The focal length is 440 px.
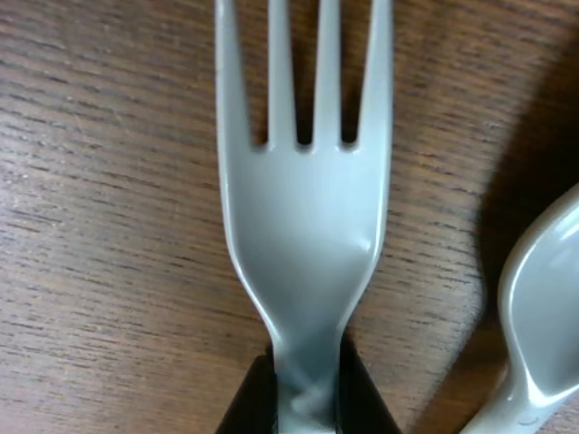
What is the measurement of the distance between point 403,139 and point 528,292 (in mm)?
34

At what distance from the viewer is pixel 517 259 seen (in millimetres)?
68

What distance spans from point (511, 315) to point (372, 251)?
26 mm

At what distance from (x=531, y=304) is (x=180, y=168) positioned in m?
0.063

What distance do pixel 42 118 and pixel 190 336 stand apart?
0.051 m

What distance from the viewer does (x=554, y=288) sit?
7.0 centimetres

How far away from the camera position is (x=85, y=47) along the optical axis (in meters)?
0.063

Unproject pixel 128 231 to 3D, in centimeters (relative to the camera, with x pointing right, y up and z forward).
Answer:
(-2.9, -0.3, 8.1)

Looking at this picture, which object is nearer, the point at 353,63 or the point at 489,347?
the point at 353,63

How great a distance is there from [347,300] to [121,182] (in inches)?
1.74

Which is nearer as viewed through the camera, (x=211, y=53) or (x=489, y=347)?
(x=211, y=53)

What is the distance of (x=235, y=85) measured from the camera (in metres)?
0.063

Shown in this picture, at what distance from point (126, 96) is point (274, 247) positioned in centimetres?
3.3

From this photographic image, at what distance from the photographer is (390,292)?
0.082m

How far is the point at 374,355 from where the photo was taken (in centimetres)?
9.3

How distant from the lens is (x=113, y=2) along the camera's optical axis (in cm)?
5.9

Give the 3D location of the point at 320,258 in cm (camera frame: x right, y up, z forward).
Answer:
(0.5, -0.7, 7.4)

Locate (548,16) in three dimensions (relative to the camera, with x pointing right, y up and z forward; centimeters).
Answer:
(3.3, 2.6, 5.4)

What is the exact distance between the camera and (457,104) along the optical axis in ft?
0.202

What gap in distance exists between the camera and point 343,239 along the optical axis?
7.2cm

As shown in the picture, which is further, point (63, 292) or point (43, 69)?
point (63, 292)
